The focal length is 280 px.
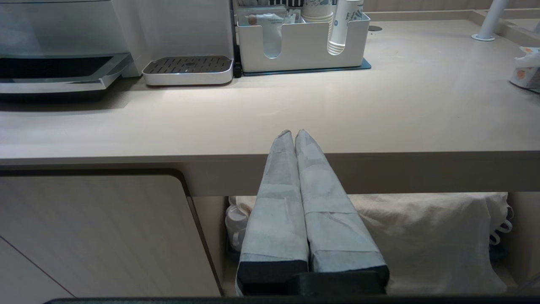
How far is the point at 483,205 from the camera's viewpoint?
67.8 cm

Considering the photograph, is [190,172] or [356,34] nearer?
[190,172]

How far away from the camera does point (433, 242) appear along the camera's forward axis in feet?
2.34

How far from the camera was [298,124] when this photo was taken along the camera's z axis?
462 millimetres

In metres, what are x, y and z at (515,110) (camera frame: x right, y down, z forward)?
(0.435, -0.081, 0.481)

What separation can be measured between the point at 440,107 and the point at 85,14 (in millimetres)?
689

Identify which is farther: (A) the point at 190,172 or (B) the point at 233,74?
(B) the point at 233,74

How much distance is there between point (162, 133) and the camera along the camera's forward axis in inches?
17.85

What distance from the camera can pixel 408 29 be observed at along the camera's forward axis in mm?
842

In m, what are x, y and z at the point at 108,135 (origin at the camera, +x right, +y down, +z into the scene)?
(-0.267, -0.034, 0.454)

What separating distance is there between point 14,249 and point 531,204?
1.21 m

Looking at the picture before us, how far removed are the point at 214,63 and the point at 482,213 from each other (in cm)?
74.7

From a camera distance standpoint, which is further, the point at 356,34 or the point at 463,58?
the point at 463,58

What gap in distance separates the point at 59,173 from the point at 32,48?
0.32 m

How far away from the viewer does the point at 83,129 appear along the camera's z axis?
0.47 m

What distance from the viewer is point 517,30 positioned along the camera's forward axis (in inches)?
28.98

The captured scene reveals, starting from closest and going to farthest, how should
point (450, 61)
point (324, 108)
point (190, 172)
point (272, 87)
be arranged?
point (190, 172), point (324, 108), point (272, 87), point (450, 61)

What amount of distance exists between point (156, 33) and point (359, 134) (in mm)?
479

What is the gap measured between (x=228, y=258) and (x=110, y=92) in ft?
1.70

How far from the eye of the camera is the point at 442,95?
52.9cm

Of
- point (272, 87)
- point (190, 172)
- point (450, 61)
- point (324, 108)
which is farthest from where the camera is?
point (450, 61)

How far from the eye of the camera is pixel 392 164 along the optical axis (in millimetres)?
417

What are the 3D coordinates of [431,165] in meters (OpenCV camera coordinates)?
(0.249, 0.014, 0.418)
